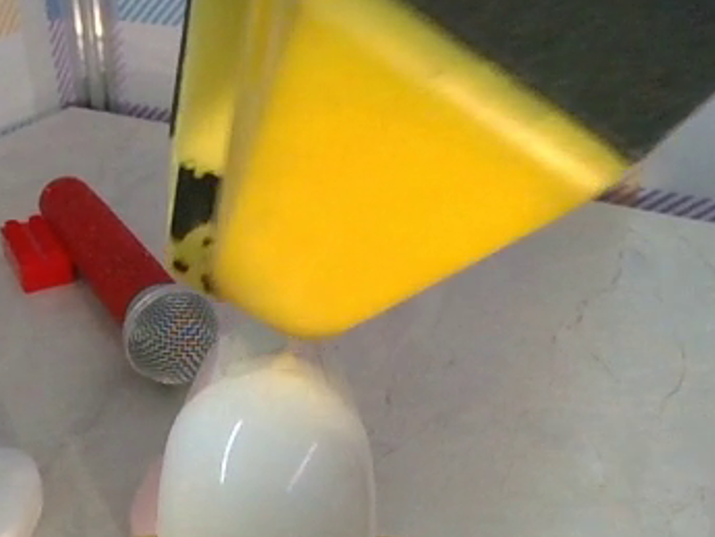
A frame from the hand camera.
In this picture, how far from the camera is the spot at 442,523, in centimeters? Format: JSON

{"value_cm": 34.4}

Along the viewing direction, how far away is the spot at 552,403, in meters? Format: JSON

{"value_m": 0.421}

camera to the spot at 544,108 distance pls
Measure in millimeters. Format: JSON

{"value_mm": 71}

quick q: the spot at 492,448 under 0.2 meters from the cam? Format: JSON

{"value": false}

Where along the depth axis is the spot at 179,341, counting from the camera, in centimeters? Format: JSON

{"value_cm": 39.6}

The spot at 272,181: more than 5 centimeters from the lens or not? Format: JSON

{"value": true}

